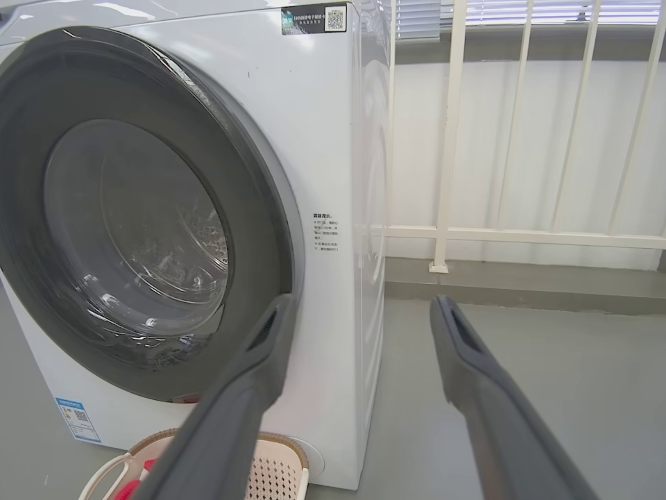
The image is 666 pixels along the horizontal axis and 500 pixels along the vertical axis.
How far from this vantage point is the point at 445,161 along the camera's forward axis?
1.282m

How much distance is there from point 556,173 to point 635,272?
0.557 m

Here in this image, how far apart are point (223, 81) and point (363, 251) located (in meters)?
0.270

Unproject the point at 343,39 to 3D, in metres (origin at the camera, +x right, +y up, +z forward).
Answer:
(0.011, 0.214, 0.362)

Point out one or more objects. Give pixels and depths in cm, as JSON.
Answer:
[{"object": "door", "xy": [12, 174], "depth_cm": 48.7}]

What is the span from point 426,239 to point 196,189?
117.4cm

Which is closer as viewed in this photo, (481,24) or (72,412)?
(72,412)

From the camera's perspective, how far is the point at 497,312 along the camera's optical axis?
1.210 meters

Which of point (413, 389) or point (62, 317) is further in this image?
point (413, 389)

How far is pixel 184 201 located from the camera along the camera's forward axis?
0.475 m

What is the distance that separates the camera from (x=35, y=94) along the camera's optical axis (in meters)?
0.421

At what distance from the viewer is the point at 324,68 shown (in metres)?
0.374

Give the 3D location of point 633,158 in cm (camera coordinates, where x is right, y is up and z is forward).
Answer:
(101.5, 31.2, 110.2)

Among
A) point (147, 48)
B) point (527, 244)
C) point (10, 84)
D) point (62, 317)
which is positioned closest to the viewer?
point (147, 48)

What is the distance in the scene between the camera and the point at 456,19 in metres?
1.121

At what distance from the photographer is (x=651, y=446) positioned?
634mm

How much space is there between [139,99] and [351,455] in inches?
22.99

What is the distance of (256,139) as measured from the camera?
391mm
